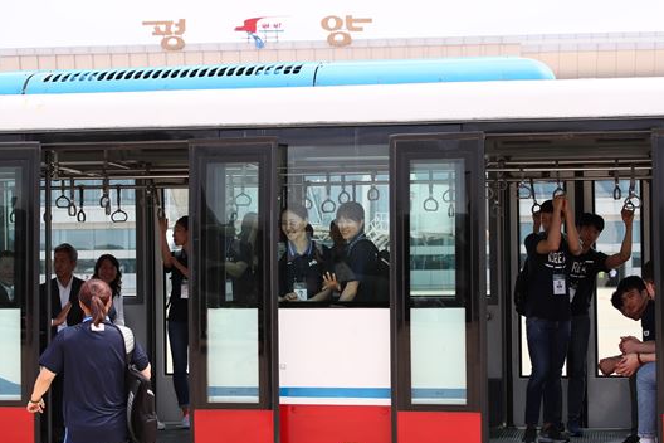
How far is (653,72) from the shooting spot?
35.5 metres

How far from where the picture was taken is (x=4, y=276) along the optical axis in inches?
310

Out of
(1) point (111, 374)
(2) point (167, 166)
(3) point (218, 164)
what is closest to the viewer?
(1) point (111, 374)

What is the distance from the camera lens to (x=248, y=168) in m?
7.69

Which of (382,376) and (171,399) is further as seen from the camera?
(171,399)

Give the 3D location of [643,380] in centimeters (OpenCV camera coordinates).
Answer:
(222, 114, 795)

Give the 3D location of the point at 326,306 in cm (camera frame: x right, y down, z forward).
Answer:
(-4, 58, 763)

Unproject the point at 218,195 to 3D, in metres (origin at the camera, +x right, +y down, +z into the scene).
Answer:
(-0.79, -0.18, 7.70)

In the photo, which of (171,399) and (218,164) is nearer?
(218,164)

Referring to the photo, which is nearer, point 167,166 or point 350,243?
point 350,243

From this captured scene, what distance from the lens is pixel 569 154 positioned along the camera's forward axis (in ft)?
28.3

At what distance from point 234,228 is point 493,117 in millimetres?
1926

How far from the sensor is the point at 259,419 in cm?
756

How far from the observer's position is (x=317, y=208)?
7.64 meters

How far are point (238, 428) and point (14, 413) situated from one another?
63.5 inches

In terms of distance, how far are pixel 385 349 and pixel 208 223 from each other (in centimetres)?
150

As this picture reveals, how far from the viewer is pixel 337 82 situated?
804cm

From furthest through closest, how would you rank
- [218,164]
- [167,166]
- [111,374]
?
[167,166], [218,164], [111,374]

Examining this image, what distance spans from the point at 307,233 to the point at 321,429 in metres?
1.35

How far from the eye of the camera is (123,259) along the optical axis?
10.1 metres

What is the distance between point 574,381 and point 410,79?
3072 millimetres

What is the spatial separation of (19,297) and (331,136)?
2.49 m

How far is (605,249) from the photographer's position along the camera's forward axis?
377 inches
